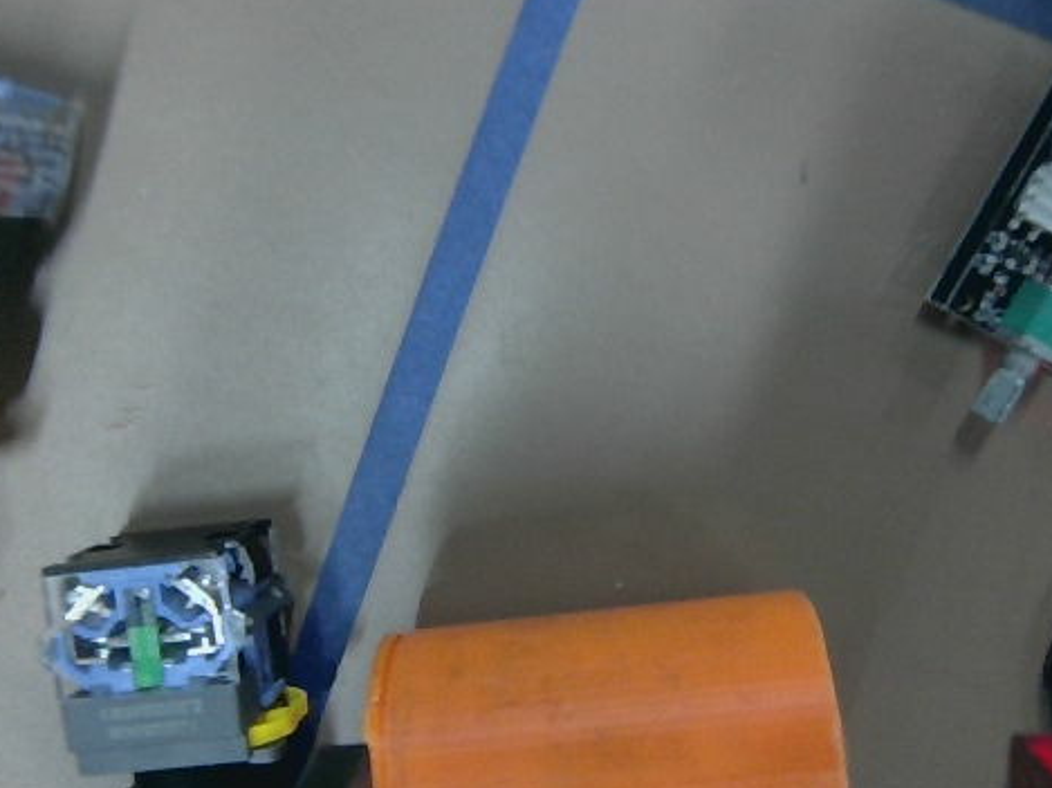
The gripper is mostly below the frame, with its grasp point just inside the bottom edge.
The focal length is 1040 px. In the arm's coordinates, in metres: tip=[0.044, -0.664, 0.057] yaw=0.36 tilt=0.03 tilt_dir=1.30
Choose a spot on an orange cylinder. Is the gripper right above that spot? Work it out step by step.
Orange cylinder: pixel (635, 735)
Where the gripper would land: (673, 726)
Offset right in the image ≈ -0.006 m
Offset up in the image ≈ -0.002 m
Image right, in the arm's axes = (cos(yaw), sin(yaw)) = (cos(0.36), sin(0.36)) = (0.936, 0.352)
Image up, in the arm's axes = (-sin(yaw), cos(yaw)) = (-0.352, 0.936)
Move = offset right * image right + offset up * image up = -0.006 * (0.936, 0.352) + (-0.002) * (-0.352, 0.936) = (-0.005, -0.004) m
Goal = tip + move = (0.044, -0.664) + (-0.005, -0.004) = (0.039, -0.668) m
Distance to move = sqrt((-0.005)^2 + (-0.004)^2) = 0.006 m
Lined up (within 0.02 m)? 0.006 < 0.02, so yes
